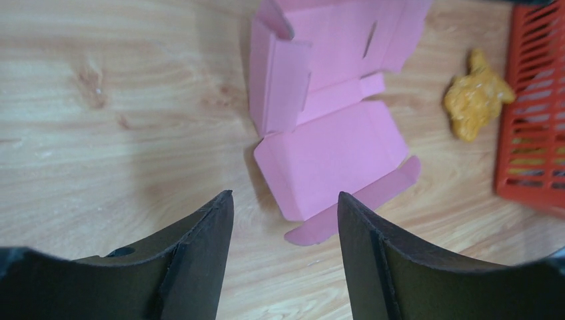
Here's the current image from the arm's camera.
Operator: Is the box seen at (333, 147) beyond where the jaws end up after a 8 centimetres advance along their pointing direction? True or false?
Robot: true
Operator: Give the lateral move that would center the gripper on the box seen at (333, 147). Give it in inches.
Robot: 1.7 inches to the right.
